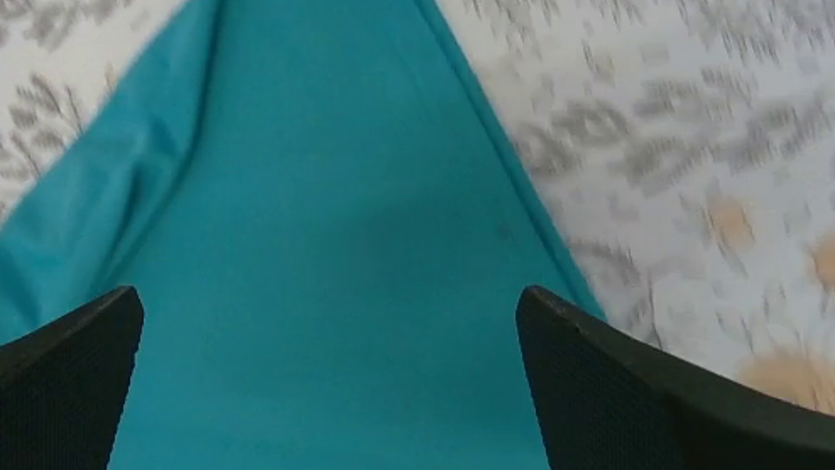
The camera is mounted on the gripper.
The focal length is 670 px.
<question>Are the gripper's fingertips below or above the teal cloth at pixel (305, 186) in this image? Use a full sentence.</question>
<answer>The gripper's fingertips appear below the teal cloth at pixel (305, 186) in the image.</answer>
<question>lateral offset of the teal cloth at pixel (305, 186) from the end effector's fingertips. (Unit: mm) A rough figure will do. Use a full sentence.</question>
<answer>The off-center distance of the teal cloth from the gripper centerline is 11 millimeters left.</answer>
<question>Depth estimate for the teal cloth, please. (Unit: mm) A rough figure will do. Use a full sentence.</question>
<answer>Looking through the camera, the teal cloth is about 269 millimeters away.</answer>
